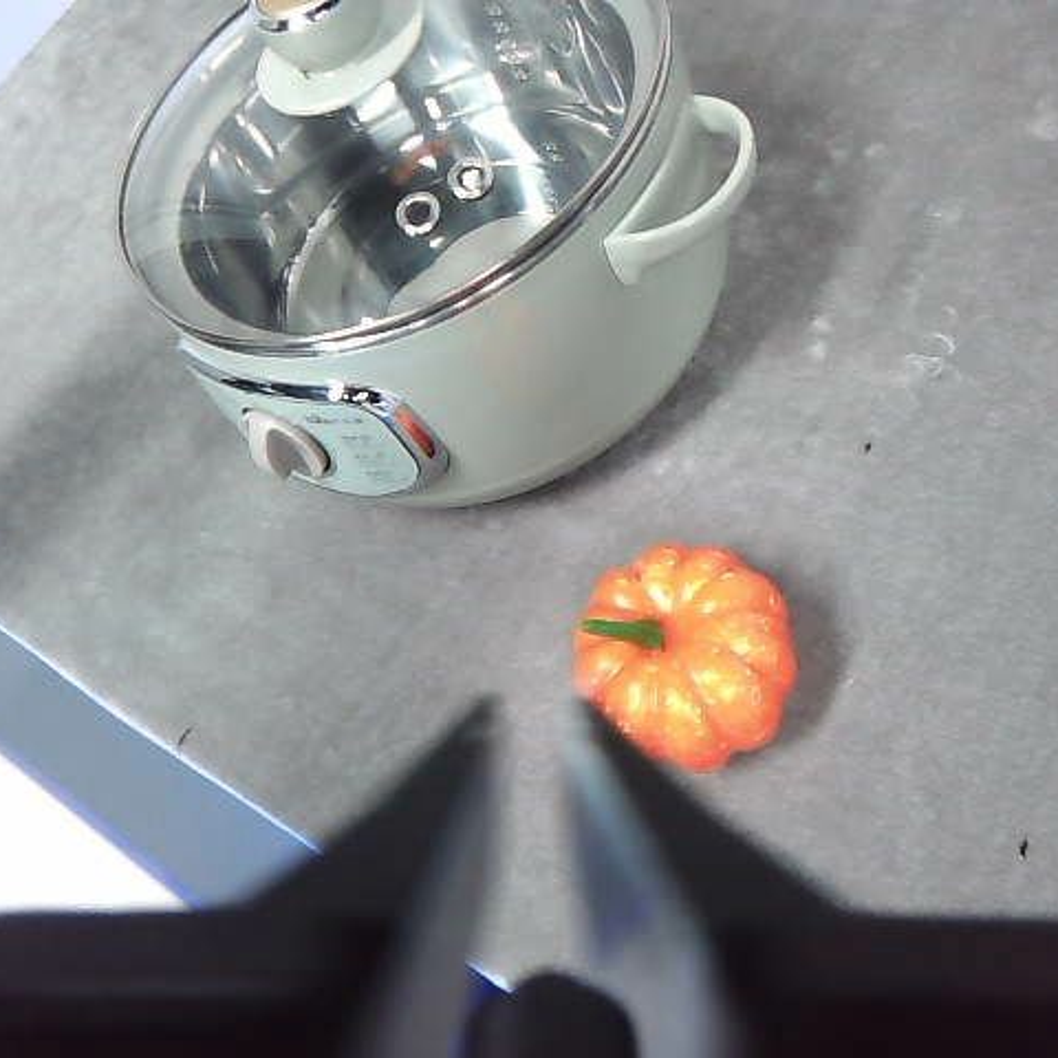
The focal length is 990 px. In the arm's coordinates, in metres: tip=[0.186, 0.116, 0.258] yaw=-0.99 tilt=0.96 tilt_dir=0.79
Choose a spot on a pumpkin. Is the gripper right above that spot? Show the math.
Pumpkin: pixel (688, 653)
Where the gripper would land: (734, 978)
Error right in the image ≈ 0.000 m
Error up in the image ≈ 0.095 m
Image right, in the arm's axes = (cos(yaw), sin(yaw)) = (cos(-0.99), sin(-0.99)) = (0.549, -0.836)
Image up, in the arm's axes = (-sin(yaw), cos(yaw)) = (0.836, 0.549)
Move = error right · image right + error up · image up = 0.000 · (0.549, -0.836) + 0.095 · (0.836, 0.549) = (0.079, 0.052) m
Goal = tip + move = (0.186, 0.116) + (0.079, 0.052) = (0.265, 0.168) m
Length of the move = √(0.079² + 0.052²) = 0.095 m
Lined up (within 0.02 m)? 0.095 ≥ 0.02, so no
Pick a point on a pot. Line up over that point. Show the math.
Pot: pixel (519, 397)
Where the gripper would land: (734, 978)
Error right in the image ≈ -0.054 m
Error up in the image ≈ 0.195 m
Image right, in the arm's axes = (cos(yaw), sin(yaw)) = (cos(-0.99), sin(-0.99)) = (0.549, -0.836)
Image up, in the arm's axes = (-sin(yaw), cos(yaw)) = (0.836, 0.549)
Move = error right · image right + error up · image up = -0.054 · (0.549, -0.836) + 0.195 · (0.836, 0.549) = (0.133, 0.152) m
Goal = tip + move = (0.186, 0.116) + (0.133, 0.152) = (0.319, 0.268) m
Length of the move = √(0.133² + 0.152²) = 0.202 m
Lined up already (within 0.02 m)? 0.202 ≥ 0.02, so no
